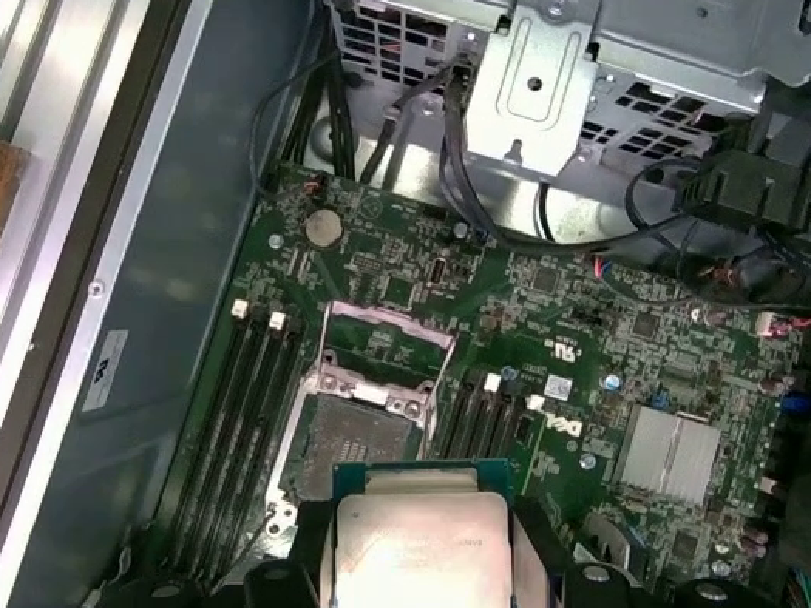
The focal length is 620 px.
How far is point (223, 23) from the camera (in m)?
0.212
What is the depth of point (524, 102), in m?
0.256
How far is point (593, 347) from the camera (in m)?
0.329
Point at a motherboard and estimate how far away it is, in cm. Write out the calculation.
Position in the image: (382, 337)
Opposite edges: (206, 358), (753, 525)
Span in the image = sqrt((753 - 206)**2 + (525 - 358)**2) = 572 px
Real span ~ 30.3 cm
Distance from the camera = focal length * real span / span in the image = 620 * 30.3 / 572 = 32.8 cm
